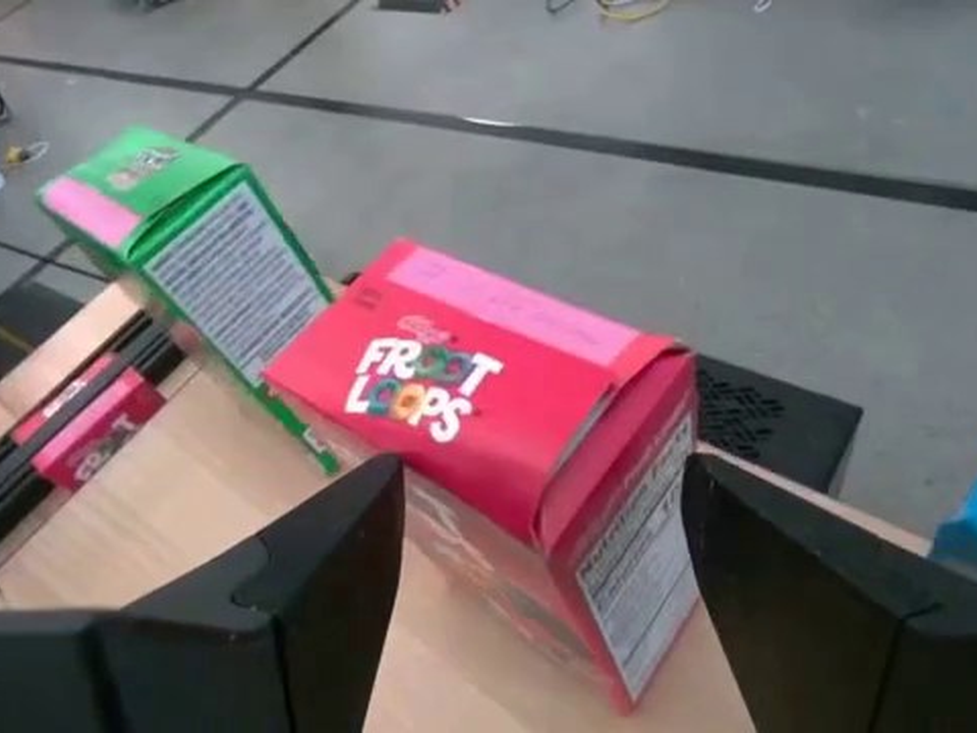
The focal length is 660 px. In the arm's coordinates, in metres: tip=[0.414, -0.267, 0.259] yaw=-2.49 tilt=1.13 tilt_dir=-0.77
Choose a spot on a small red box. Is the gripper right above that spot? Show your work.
Small red box: at (448, 369)
Spot straight below the gripper: (547, 483)
Error right in the image: about -0.012 m
Error up in the image: about 0.017 m
Image right, in the arm's axes = (cos(yaw), sin(yaw)) = (cos(-2.49), sin(-2.49)) = (-0.795, -0.606)
Image up, in the arm's axes = (-sin(yaw), cos(yaw)) = (0.606, -0.795)
Move = error right * image right + error up * image up = -0.012 * (-0.795, -0.606) + 0.017 * (0.606, -0.795) = (0.020, -0.006) m
New position = tip + move = (0.414, -0.267) + (0.020, -0.006) = (0.434, -0.273) m
Distance to move = sqrt(0.020^2 + (-0.006)^2) = 0.021 m
Lined up (within 0.02 m)? 0.021 >= 0.02, so no
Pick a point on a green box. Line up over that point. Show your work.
Green box: at (167, 212)
Spot straight below the gripper: (547, 483)
Error right in the image: about -0.096 m
Error up in the image: about 0.093 m
Image right, in the arm's axes = (cos(yaw), sin(yaw)) = (cos(-2.49), sin(-2.49)) = (-0.795, -0.606)
Image up, in the arm's axes = (-sin(yaw), cos(yaw)) = (0.606, -0.795)
Move = error right * image right + error up * image up = -0.096 * (-0.795, -0.606) + 0.093 * (0.606, -0.795) = (0.133, -0.016) m
New position = tip + move = (0.414, -0.267) + (0.133, -0.016) = (0.547, -0.283) m
Distance to move = sqrt(0.133^2 + (-0.016)^2) = 0.134 m
Lined up before the move (within 0.02 m)? 0.134 >= 0.02, so no
